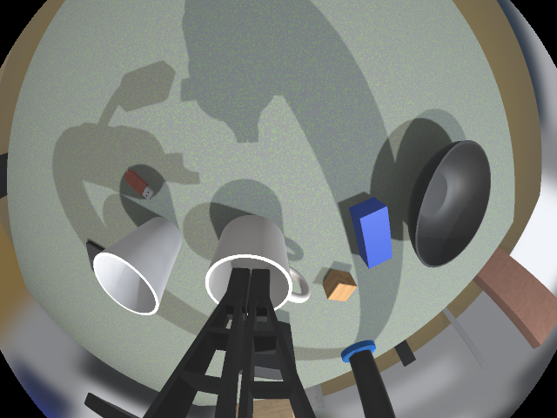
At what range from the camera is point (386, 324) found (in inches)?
13.25

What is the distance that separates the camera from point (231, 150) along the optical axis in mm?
186

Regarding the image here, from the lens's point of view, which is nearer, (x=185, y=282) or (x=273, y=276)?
(x=273, y=276)

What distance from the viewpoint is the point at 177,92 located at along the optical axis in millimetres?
157

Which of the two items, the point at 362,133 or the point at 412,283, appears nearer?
the point at 362,133

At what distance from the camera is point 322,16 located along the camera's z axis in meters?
0.13

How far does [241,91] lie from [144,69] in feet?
0.41

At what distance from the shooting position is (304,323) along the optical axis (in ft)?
0.98

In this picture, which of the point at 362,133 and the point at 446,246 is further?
the point at 446,246

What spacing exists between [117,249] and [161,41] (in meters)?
0.22

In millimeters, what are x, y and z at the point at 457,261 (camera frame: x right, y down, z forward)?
(396, 117, 289)

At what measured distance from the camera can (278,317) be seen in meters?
0.29

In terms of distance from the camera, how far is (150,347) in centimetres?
33.6

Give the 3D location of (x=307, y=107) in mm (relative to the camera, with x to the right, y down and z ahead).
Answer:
(29, -101, 175)

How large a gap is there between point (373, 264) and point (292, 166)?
156 millimetres

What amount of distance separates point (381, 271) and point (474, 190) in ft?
0.66

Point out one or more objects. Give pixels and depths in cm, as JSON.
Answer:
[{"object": "block", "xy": [372, 231], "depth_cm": 19.8}, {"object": "cup", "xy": [145, 259], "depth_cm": 13.6}, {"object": "mug", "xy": [258, 245], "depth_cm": 16.0}, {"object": "bowl", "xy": [448, 202], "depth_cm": 22.2}, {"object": "cube", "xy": [338, 286], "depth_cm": 22.5}, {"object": "USB stick", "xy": [138, 184], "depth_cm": 18.2}]

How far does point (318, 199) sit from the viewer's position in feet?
0.70
